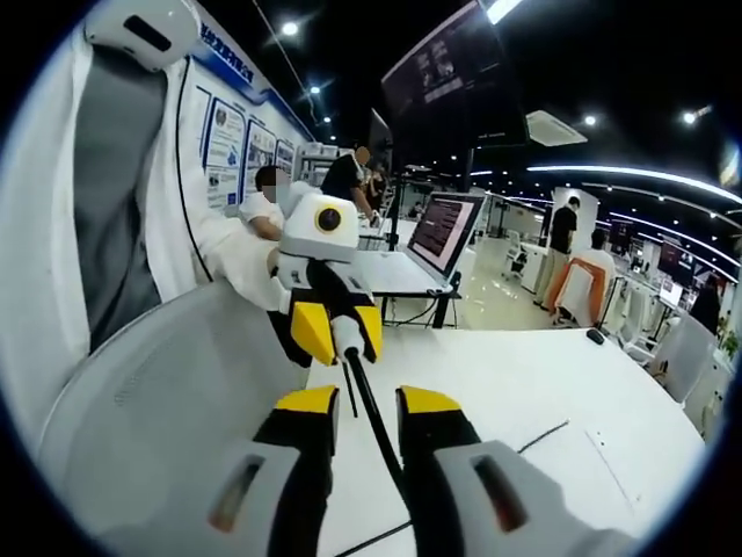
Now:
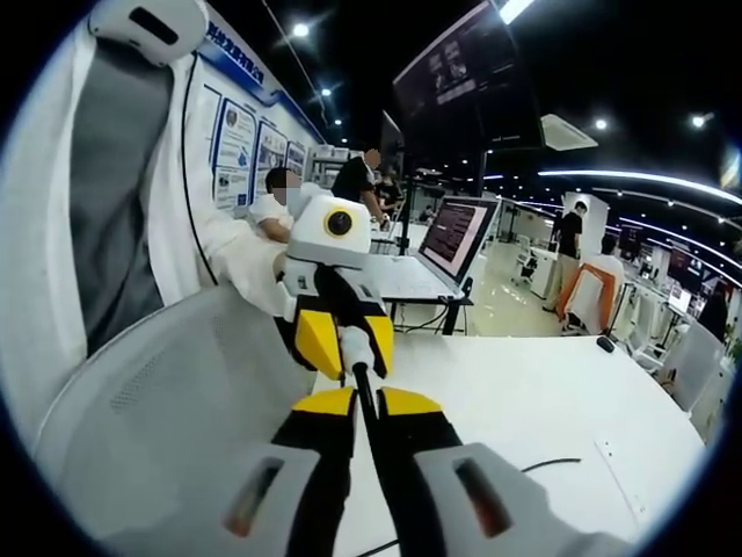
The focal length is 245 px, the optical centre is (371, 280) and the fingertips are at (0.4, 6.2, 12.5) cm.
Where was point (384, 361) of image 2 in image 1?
[373, 347]
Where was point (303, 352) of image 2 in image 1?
[298, 340]
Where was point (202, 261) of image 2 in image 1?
[197, 259]
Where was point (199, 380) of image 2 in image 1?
[197, 374]
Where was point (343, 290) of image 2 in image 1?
[334, 283]
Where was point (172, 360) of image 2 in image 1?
[170, 355]
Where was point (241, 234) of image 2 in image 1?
[235, 232]
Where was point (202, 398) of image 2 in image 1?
[199, 393]
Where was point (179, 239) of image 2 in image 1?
[175, 238]
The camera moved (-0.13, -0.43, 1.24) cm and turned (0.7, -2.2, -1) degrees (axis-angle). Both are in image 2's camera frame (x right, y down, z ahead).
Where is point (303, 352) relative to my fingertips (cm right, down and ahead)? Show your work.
In image 1: (298, 340)
Lens distortion: small
With the camera's turn undone = (298, 340) rotated by (-0.7, 2.2, 1) degrees = (307, 341)
Parallax in y = 341 - 352 = -11 px
Pixels from centre = 341 - 280 = 61 px
Depth = (focal length * move down - pixels from centre * move ahead) / parallax = (245 * (-0.43) - 61 * 1.24) / (-11) = (-105.35 - 75.64) / (-11) = -180.99 / (-11) = 16.5 cm
Right of the camera ~ -4.9 cm
Down from the camera ~ 5.2 cm
From the fingertips = (right, down, depth) - fingertips = (-4.9, 5.2, 16.5) - (0.4, 6.2, 12.5) = (-5.3, -1.0, 4.0) cm
Between the fingers? no
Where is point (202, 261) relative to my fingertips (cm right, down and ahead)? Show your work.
In image 1: (197, 259)
Lens distortion: too large to triangulate
Estimated depth ~ 25.7 cm
Right of the camera ~ -21.4 cm
Down from the camera ~ -2.3 cm
From the fingertips = (right, down, depth) - fingertips = (-21.4, -2.3, 25.7) - (0.4, 6.2, 12.5) = (-21.8, -8.5, 13.2) cm
Between the fingers? no
